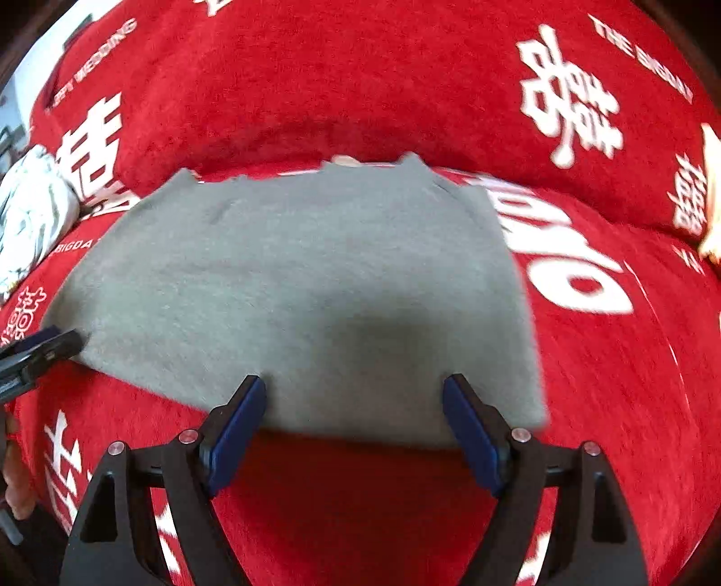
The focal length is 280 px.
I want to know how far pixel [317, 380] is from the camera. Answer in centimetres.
12.1
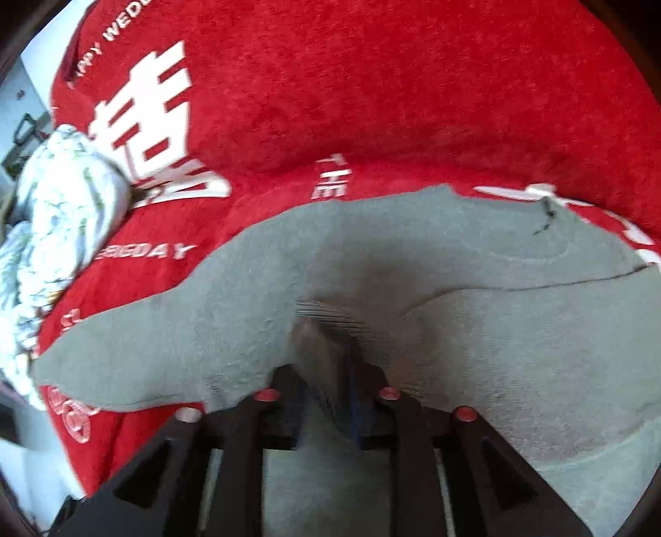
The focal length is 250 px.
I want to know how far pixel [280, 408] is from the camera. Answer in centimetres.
7.7
